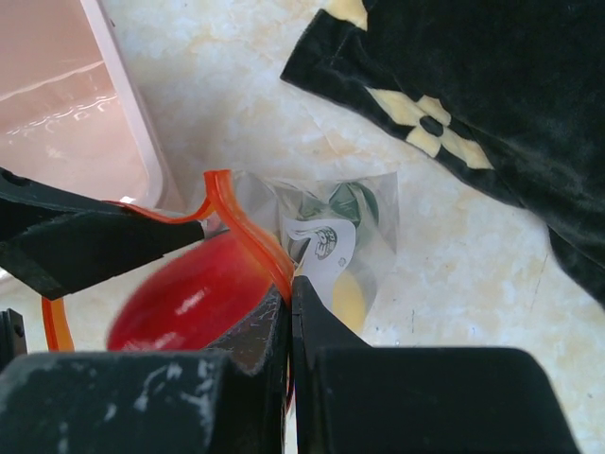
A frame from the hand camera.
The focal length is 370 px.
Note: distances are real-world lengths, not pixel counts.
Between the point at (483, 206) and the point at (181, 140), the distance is 13.4 in.
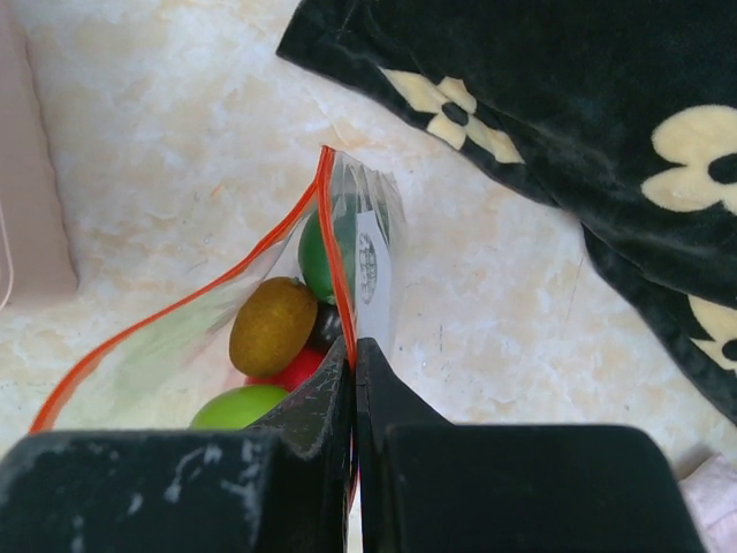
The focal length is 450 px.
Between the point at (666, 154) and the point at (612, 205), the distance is 2.6 in.
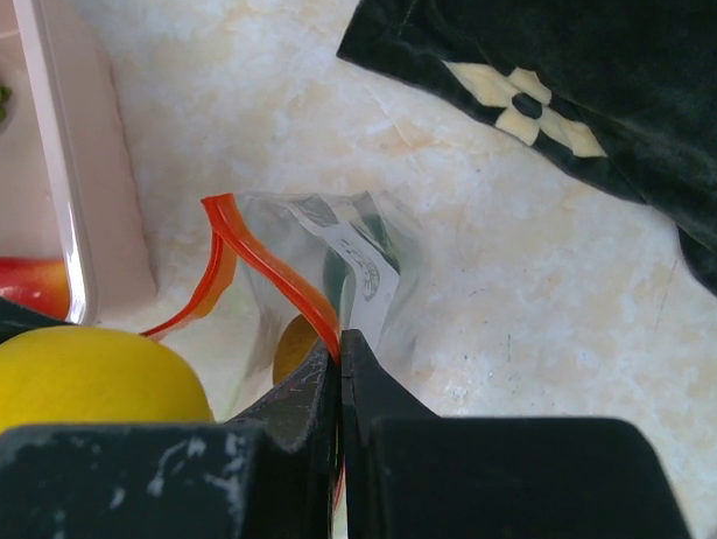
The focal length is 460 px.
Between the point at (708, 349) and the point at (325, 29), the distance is 17.5 in.
